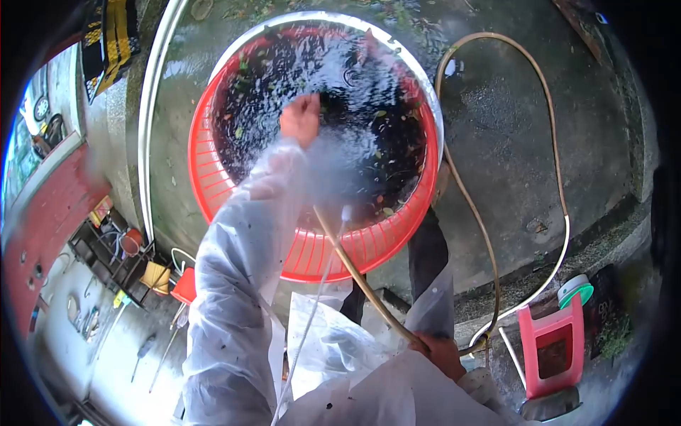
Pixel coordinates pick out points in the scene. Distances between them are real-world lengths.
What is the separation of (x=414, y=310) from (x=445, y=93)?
22.38 inches

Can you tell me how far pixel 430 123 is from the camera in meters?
0.39

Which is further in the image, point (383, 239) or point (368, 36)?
point (383, 239)

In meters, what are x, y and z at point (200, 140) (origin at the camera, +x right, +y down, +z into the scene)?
(-0.391, -0.230, 0.517)

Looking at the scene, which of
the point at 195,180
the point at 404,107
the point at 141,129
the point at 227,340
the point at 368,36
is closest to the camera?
the point at 227,340

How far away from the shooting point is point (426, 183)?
468 millimetres

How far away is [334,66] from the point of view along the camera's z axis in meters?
0.36

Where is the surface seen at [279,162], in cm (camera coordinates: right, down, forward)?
(-8.5, -8.8, 32.0)

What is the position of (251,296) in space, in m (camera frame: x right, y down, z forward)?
(-0.109, 0.098, 0.256)

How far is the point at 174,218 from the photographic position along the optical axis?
4.365ft

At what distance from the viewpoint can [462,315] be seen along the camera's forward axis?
92.2 centimetres

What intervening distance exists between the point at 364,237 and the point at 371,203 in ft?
0.37

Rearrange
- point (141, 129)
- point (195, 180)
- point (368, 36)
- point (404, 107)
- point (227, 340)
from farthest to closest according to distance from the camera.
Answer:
point (141, 129) → point (195, 180) → point (404, 107) → point (368, 36) → point (227, 340)

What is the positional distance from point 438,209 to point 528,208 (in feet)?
1.29

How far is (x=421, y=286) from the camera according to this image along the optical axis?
1.698 feet

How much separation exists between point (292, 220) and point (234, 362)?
230 mm

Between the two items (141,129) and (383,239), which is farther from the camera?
(141,129)

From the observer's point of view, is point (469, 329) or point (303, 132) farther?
point (469, 329)

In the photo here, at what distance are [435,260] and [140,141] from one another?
1.56m

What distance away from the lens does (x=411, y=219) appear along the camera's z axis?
0.50m

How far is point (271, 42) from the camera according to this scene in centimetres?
34.5

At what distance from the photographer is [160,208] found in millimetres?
1309

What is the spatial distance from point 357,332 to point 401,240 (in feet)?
0.83
